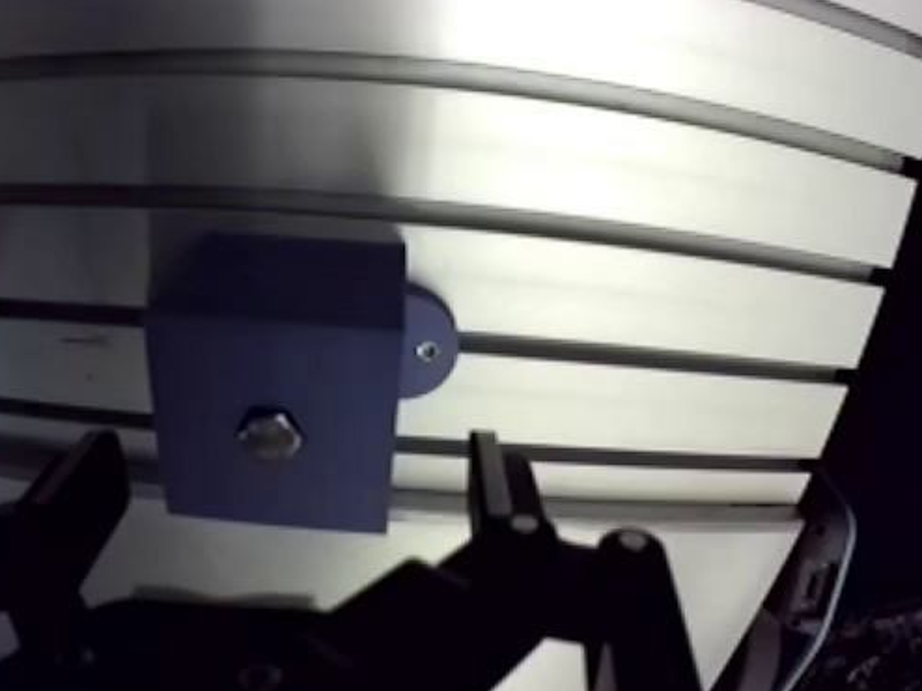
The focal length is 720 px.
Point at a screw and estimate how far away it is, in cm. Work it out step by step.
Location: (267, 434)
Edges: (237, 435), (299, 435)
Span in the image = 299 − 237 = 62 px
Actual span ≈ 1.9 cm
Distance from the camera = focal length × actual span ÷ span in the image = 720 × 1.9 ÷ 62 = 22.1 cm
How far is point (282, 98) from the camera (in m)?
0.228
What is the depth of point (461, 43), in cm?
21.9
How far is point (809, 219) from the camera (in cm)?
24.8
